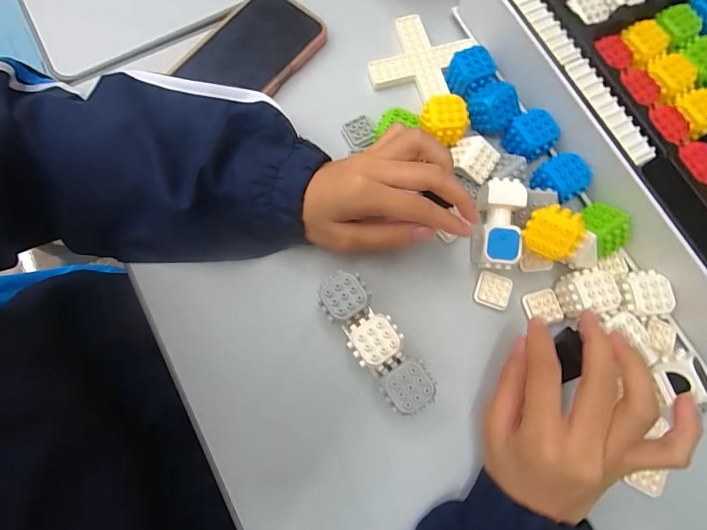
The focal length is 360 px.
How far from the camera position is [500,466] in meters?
0.225

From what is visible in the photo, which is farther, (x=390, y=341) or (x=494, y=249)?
(x=494, y=249)

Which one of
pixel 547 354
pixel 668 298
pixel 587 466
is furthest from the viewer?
pixel 668 298

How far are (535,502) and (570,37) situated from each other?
13.71 inches

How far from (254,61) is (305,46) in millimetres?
49

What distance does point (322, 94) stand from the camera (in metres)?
0.361

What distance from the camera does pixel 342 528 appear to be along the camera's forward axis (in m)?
0.259

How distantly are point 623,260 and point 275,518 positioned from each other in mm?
344

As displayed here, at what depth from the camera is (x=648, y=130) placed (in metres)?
0.281

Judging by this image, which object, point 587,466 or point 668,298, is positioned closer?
point 587,466

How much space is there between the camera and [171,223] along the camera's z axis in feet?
0.896

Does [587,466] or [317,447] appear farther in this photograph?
[317,447]

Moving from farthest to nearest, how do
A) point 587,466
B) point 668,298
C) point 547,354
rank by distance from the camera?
point 668,298 > point 547,354 > point 587,466

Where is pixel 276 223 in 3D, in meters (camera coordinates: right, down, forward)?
(-0.058, -0.031, 0.268)

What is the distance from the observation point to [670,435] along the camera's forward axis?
20.0 centimetres

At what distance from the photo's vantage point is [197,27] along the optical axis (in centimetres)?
34.8

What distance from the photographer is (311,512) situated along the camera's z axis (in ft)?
0.867

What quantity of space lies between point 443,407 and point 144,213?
0.886ft

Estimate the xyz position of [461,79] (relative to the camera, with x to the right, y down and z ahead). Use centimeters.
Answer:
(9.3, -16.1, 31.5)

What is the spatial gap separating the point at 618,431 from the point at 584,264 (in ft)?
0.418

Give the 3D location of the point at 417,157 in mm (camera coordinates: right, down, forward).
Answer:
(43, -73, 244)

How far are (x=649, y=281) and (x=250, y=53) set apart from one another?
385 mm

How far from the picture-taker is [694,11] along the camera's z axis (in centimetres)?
31.5
